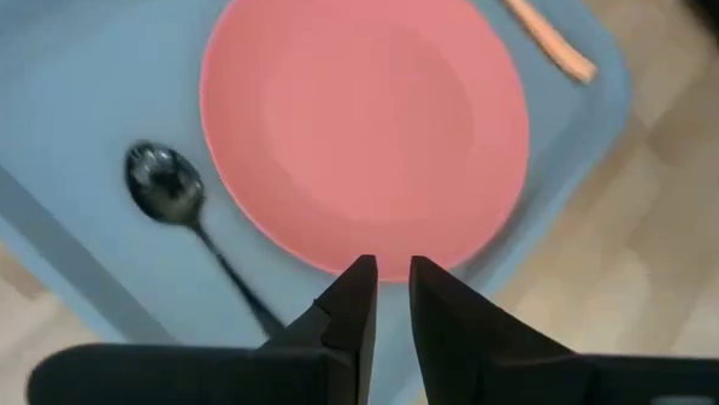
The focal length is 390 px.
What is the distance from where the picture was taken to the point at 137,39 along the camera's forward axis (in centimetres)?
26.1

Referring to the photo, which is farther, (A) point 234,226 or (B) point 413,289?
(A) point 234,226

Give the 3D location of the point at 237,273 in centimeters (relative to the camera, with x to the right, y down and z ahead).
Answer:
(-8.0, 4.6, 25.5)

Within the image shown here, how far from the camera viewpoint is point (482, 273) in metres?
0.309

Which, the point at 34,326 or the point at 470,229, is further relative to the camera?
the point at 470,229

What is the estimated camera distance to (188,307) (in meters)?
0.242

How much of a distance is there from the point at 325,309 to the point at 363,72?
26.7cm

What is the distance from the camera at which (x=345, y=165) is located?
0.944 ft

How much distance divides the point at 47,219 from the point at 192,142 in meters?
0.093

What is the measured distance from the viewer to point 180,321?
0.783ft

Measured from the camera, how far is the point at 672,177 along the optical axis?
1.333 feet

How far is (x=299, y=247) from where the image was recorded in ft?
0.839

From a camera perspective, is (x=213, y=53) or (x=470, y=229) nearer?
(x=213, y=53)

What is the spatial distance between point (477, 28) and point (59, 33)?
1.014 feet

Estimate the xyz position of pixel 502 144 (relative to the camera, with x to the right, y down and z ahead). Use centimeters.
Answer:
(12.0, -4.9, 32.9)

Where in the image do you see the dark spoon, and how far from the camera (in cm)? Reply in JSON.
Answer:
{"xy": [168, 186], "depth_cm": 24.5}

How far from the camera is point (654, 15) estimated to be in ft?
1.438

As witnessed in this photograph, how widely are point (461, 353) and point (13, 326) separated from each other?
26.0 centimetres
